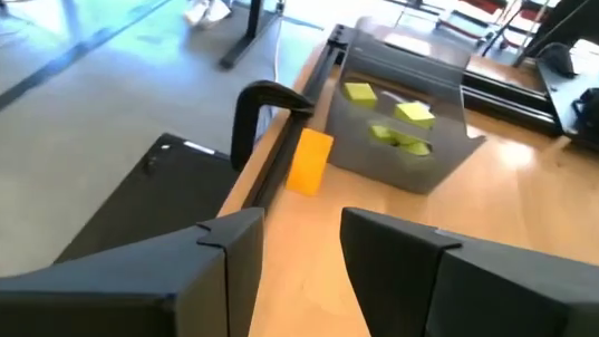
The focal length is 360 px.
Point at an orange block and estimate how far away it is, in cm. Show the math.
Pixel: (316, 142)
Edge pixels: (300, 192), (318, 132)
Size in pixels = sqrt((318 - 300)^2 + (192 - 132)^2) = 63 px
Real size ≈ 6.0 cm
Depth = focal length * real size / size in pixels = 360 * 6.0 / 63 = 34.3 cm
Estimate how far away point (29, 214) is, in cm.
116.4
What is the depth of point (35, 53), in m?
1.774
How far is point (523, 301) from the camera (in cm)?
4.8
